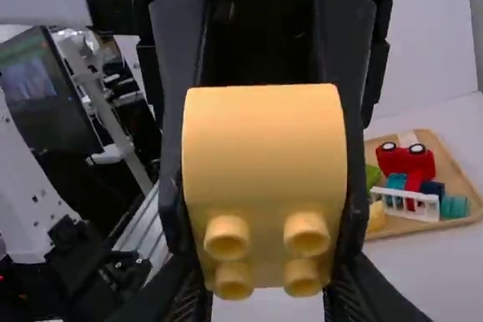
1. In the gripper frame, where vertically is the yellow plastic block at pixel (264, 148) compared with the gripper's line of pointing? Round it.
Moving 4 cm up aligns it.
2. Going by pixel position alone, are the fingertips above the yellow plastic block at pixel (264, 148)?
No.
